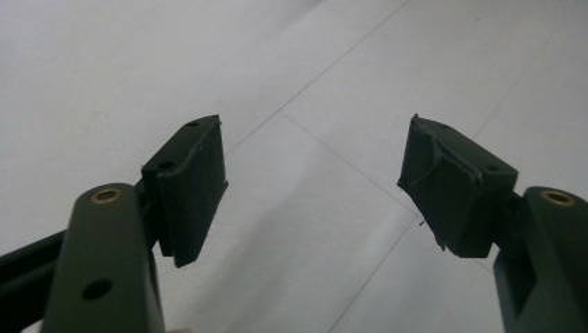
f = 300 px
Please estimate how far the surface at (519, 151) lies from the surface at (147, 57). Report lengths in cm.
They're about 23 cm apart.
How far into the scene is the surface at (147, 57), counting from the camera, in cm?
I'd say 19 cm.
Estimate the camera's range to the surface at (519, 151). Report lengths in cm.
16 cm or so.
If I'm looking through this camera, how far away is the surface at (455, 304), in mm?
Its depth is about 126 mm.
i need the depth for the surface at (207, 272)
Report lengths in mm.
Maybe 132 mm.
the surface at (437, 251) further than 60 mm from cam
Yes.
